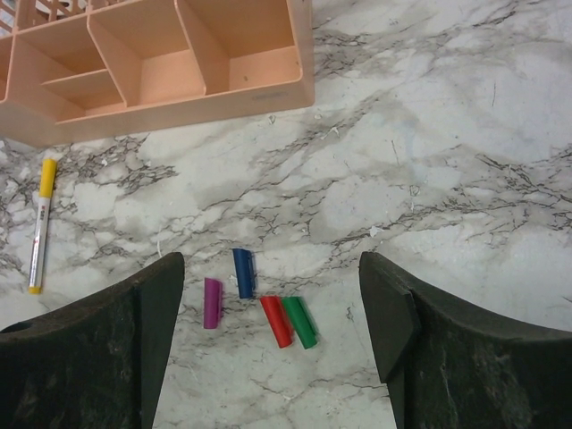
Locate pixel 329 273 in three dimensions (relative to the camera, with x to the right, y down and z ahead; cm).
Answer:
(3.3, 4.5, 27.6)

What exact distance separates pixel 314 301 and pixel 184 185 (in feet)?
0.524

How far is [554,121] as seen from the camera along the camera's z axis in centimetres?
24.7

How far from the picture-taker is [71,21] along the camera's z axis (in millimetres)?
280

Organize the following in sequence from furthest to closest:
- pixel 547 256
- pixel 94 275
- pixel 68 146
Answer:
pixel 68 146 → pixel 94 275 → pixel 547 256

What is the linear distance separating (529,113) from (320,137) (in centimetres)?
15.5

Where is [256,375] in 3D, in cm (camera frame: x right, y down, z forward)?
(-2.5, 12.7, 27.9)

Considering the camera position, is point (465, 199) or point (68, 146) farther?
point (68, 146)

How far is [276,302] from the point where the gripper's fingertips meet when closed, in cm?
13.8

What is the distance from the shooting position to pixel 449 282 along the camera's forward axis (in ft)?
0.821

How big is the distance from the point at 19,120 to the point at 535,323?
1.489 feet

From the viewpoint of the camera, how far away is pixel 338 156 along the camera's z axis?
0.290 metres

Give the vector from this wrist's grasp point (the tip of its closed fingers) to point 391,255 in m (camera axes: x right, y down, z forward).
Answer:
(0.085, 0.011, 0.116)

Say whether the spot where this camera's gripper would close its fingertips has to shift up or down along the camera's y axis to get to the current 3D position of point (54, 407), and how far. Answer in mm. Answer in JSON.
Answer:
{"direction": "down", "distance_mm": 18}

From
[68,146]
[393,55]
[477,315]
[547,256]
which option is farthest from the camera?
[68,146]

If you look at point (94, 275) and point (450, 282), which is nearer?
point (450, 282)

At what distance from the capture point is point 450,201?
0.259 metres

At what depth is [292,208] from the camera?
0.294m

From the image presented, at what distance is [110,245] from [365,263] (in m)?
0.286

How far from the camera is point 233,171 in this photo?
1.034 feet

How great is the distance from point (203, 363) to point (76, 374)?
242mm

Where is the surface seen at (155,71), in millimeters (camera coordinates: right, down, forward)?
(-123, -135, 326)

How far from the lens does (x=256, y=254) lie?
0.296 m

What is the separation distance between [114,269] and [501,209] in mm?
334

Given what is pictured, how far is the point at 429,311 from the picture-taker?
0.084 meters

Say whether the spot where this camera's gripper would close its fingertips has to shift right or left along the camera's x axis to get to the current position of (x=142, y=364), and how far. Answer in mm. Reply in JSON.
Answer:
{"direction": "left", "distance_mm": 37}
